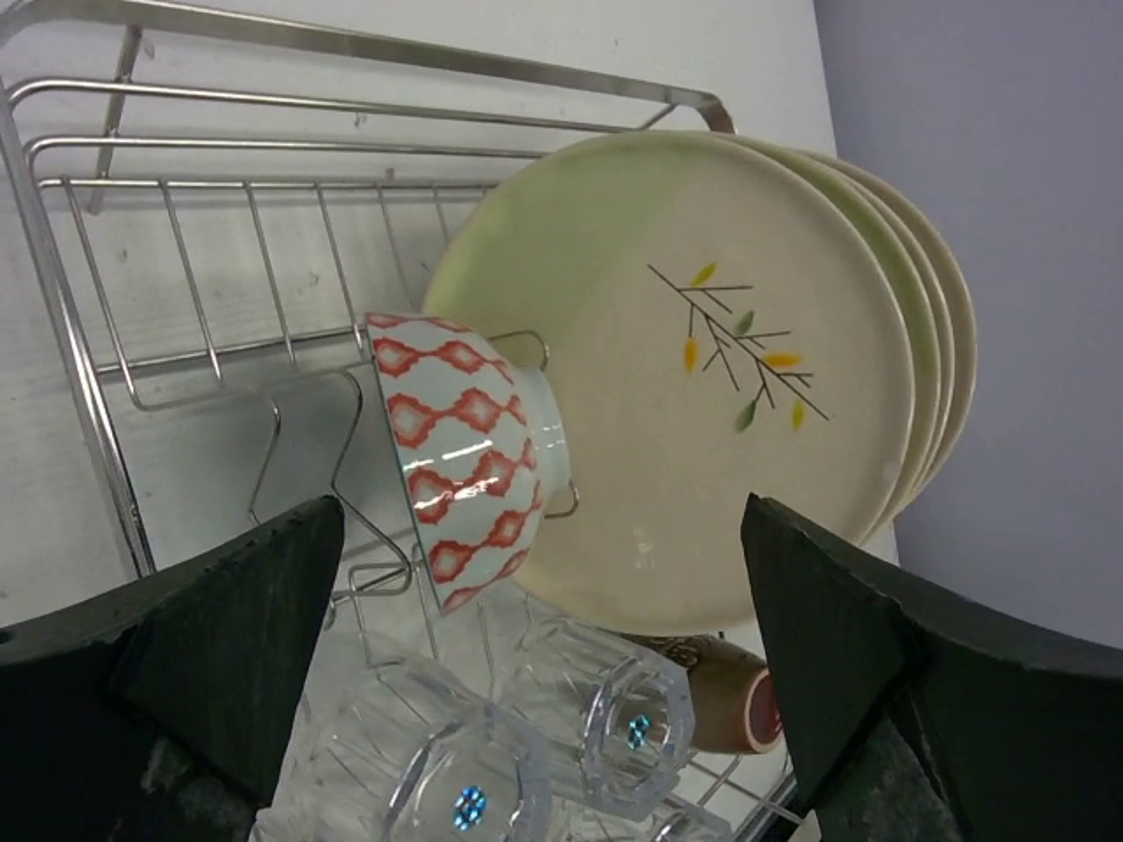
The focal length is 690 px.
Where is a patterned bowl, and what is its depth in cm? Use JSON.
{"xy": [478, 430], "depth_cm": 21.5}
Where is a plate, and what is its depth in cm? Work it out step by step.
Pixel: (720, 320)
Edge pixels: (604, 137), (738, 534)
Apparent size = √((738 - 604)² + (534 - 137)²) = 419 px
True size ≈ 17.1 cm
Depth = focal length × true size / apparent size = 690 × 17.1 / 419 = 28.2 cm
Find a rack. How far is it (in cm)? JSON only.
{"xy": [220, 218], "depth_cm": 27.8}
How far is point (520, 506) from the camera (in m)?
0.23
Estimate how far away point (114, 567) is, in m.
0.25
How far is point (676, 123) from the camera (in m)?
0.50
